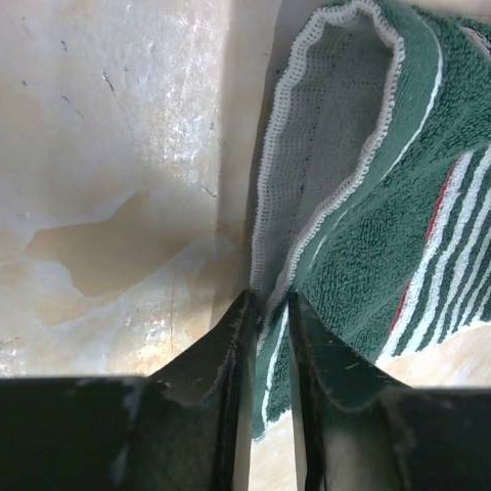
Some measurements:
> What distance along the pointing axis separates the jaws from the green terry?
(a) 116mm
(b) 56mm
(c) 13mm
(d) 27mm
(b)
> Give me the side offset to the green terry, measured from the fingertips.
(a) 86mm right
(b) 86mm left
(a)
